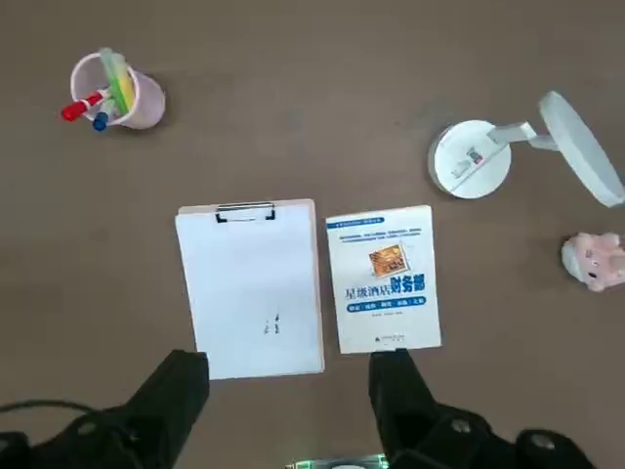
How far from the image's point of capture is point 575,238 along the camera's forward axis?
58.6cm

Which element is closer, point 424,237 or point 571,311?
point 424,237

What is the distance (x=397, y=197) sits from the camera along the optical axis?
24.15 inches

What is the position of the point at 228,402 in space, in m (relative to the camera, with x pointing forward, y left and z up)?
(0.686, 0.160, -0.298)

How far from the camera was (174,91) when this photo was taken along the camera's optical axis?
58.2 centimetres

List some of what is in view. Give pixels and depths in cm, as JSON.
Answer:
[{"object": "white foldable desk lamp", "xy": [472, 158], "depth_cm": 56.9}, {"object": "clipboard", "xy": [251, 285], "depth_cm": 63.6}]

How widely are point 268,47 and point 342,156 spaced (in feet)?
0.653

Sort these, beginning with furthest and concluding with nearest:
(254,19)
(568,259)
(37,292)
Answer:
1. (37,292)
2. (568,259)
3. (254,19)

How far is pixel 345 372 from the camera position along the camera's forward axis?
674mm

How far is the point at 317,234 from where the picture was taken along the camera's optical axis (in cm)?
62.4

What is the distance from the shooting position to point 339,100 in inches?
22.96

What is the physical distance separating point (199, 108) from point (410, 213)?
0.370 meters

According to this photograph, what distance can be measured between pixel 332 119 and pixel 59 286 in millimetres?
542

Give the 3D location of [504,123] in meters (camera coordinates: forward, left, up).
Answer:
(0.590, -0.297, 0.181)

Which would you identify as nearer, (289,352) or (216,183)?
(216,183)

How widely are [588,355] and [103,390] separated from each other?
2.879ft

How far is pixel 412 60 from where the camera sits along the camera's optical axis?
1.875ft

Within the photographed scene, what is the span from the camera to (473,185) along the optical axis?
574 millimetres
